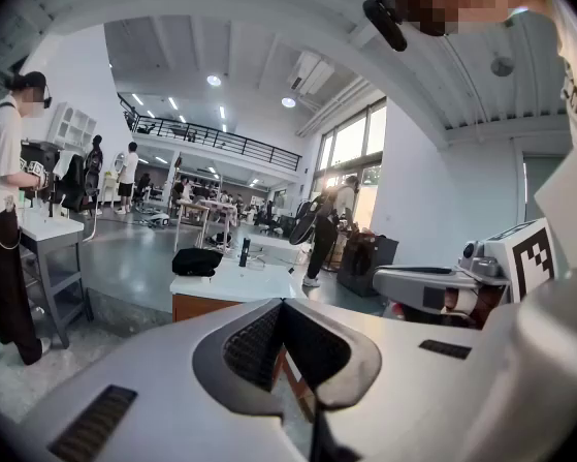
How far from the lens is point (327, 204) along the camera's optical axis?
178.8 centimetres

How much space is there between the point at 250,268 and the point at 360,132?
4.977m

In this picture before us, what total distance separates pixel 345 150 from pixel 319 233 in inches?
160.48

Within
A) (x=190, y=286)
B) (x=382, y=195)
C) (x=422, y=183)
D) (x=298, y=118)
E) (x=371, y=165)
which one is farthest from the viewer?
(x=298, y=118)

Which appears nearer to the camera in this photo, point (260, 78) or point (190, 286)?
point (190, 286)

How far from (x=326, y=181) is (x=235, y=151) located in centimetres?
395.4

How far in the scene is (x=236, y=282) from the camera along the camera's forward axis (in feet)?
2.508

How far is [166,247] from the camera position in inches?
76.30

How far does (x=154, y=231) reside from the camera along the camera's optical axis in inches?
93.84

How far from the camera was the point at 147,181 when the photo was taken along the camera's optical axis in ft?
12.832

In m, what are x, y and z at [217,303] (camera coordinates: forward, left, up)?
(0.593, 0.296, -0.307)

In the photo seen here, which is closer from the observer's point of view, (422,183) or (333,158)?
(422,183)

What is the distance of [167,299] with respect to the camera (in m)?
1.042

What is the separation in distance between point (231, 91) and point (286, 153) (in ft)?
11.913

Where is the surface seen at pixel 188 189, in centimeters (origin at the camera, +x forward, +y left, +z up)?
(435.4, 320.9, 128.9)

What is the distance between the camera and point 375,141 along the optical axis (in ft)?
11.120

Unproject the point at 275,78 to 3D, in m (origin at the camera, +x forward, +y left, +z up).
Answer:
(4.218, 0.481, 5.626)

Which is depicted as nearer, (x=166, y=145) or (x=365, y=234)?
(x=365, y=234)

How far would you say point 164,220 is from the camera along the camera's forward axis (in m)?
2.766

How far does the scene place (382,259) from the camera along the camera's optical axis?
1.987m

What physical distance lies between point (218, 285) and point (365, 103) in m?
5.580

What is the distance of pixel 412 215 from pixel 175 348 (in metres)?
2.888

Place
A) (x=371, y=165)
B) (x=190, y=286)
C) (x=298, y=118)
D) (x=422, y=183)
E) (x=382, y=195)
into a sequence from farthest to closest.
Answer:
(x=298, y=118) > (x=371, y=165) > (x=382, y=195) > (x=422, y=183) > (x=190, y=286)
